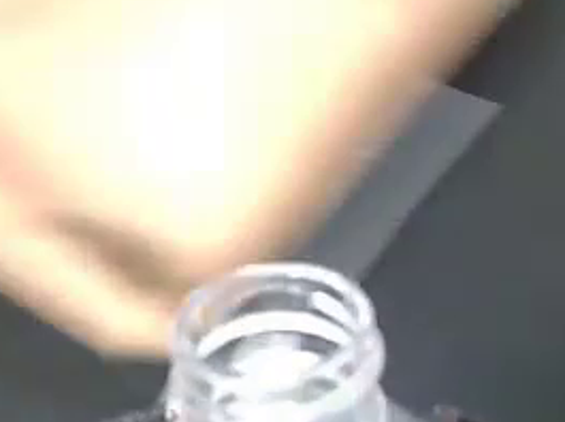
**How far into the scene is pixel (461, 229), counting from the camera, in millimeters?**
264 millimeters

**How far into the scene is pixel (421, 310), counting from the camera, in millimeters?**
262 millimeters

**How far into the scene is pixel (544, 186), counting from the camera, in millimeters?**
268 millimeters

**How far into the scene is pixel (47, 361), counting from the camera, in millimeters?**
250 millimeters

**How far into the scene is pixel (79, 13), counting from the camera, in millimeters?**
252 millimeters

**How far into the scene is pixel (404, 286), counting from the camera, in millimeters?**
262 millimeters

